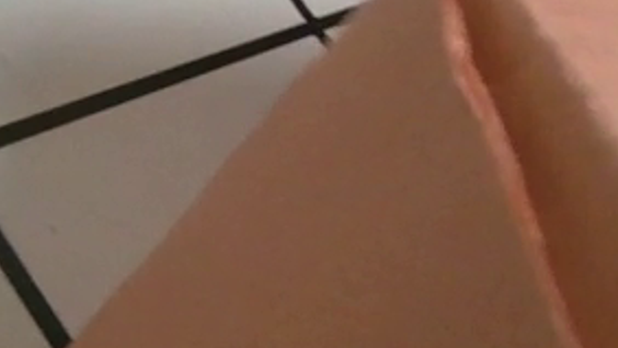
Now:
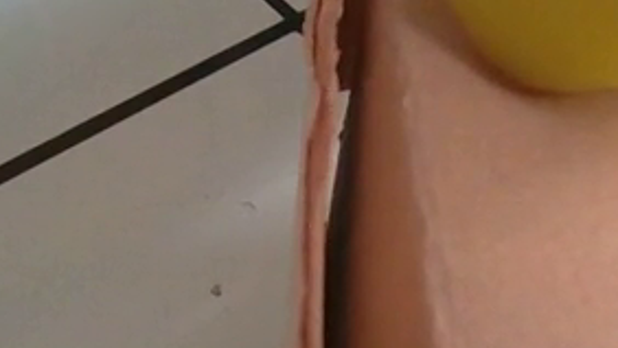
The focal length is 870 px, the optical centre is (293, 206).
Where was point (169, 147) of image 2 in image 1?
[217, 120]
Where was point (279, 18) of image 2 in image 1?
[301, 19]
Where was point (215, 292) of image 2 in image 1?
hidden
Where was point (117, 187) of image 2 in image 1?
[175, 148]
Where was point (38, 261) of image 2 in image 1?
[111, 205]
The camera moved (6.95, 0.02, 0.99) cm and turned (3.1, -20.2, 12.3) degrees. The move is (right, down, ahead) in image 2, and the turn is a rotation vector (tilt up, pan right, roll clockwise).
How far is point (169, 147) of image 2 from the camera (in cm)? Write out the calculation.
Same point in image 1: (217, 120)
Lens distortion: small
With the camera's turn undone = (217, 120) rotated by (-3.1, 20.2, -12.3) degrees = (515, 151)
Disparity in x = 515 - 169 = 346 px
Pixels from centre = 515 - 293 = 222 px
Depth = (focal length * move right - pixels from centre * move ahead) / disparity = (870 * 6.95 - 222 * 0.99) / 346 = (6046.5 - 219.78) / 346 = 5826.72 / 346 = 16.8 cm
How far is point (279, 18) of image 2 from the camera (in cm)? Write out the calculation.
Same point in image 1: (301, 19)
Lens distortion: small
With the camera's turn undone = (301, 19) rotated by (-3.1, 20.2, -12.3) degrees = (579, 27)
Disparity in x = 579 - 279 = 300 px
Pixels from centre = 579 - 293 = 286 px
Depth = (focal length * move right - pixels from centre * move ahead) / disparity = (870 * 6.95 - 286 * 0.99) / 300 = (6046.5 - 283.14) / 300 = 5763.36 / 300 = 19.2 cm
